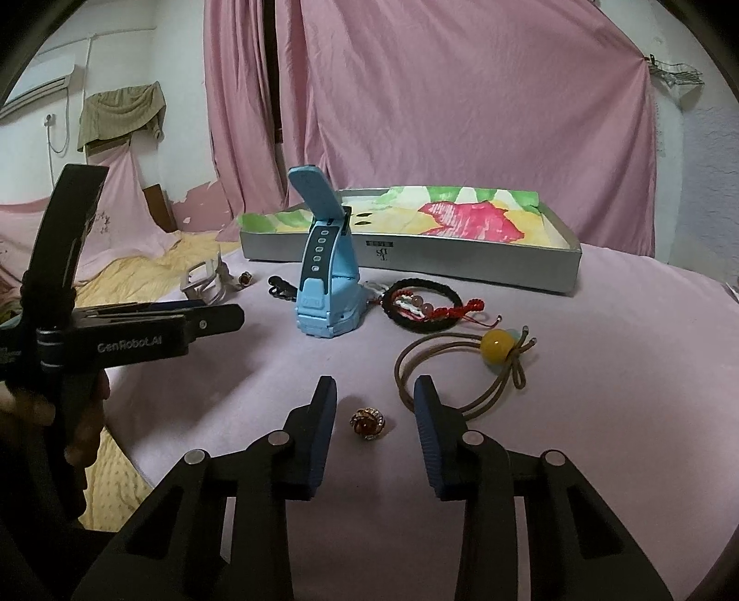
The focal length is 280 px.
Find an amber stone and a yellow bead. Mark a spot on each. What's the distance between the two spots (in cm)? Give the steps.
Amber stone: pixel (368, 423), depth ≈ 11.2 cm
Yellow bead: pixel (497, 345), depth ≈ 12.6 cm
Difference in the image plane ≈ 6.8 cm
Depth difference = 12.6 - 11.2 = 1.4 cm
Total distance = √(difference in the image plane² + depth difference²) = √(6.8² + 1.4²) = 6.9 cm
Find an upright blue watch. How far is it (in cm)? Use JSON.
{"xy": [326, 287], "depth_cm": 16.0}
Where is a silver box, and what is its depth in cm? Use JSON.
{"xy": [416, 259], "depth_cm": 22.3}
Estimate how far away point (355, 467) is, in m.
0.101
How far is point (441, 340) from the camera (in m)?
0.164
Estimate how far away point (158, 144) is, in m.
1.609
